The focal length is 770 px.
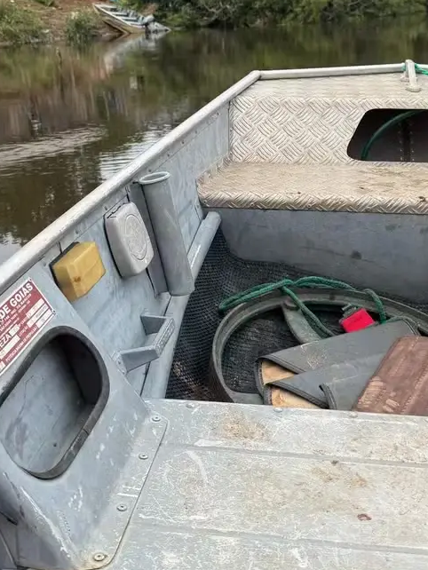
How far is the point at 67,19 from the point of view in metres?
32.1

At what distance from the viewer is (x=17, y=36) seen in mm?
29307

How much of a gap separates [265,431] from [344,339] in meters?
1.26

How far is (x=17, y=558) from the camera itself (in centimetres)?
161

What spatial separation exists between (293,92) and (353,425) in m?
3.58

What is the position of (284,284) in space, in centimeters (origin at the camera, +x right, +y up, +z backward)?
(33, 1, -365)

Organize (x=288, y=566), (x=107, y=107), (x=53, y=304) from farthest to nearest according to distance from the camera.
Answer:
(x=107, y=107) > (x=53, y=304) > (x=288, y=566)

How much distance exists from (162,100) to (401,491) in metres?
15.9

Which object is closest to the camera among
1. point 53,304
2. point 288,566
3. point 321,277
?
point 288,566

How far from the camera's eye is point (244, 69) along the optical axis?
2048 centimetres

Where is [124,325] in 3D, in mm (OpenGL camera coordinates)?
(-304, -135, -2635)

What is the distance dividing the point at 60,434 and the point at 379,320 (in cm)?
199

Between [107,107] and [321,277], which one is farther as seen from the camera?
[107,107]

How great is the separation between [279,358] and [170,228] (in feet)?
2.25

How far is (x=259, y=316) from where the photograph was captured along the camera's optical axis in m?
3.63

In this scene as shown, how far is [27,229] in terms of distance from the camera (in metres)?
9.11

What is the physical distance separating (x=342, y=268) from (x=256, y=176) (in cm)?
79

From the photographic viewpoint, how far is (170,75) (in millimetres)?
20680

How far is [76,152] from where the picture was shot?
12665mm

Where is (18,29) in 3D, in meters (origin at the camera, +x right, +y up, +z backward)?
(-7.69, 10.03, -29.47)

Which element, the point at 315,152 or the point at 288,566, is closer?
the point at 288,566

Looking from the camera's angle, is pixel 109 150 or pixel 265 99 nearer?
pixel 265 99

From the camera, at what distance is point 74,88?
763 inches
